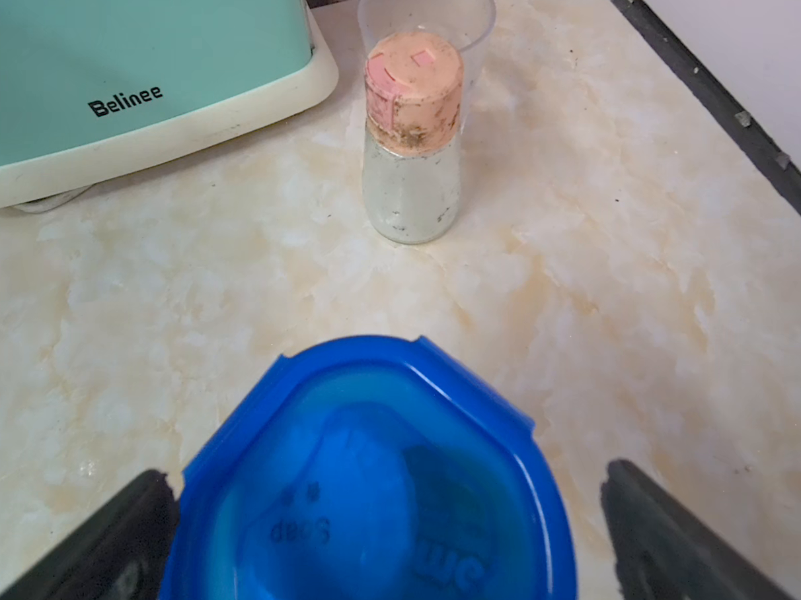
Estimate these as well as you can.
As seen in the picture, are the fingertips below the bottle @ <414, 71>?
Yes.

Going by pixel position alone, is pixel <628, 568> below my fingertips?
Yes.

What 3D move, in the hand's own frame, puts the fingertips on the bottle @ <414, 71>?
1.1 centimeters to the right, 6.1 centimeters up, 15.5 centimeters forward.

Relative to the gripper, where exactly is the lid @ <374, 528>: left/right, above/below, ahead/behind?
0.3 centimeters to the left, 0.6 centimeters down, 0.4 centimeters back.

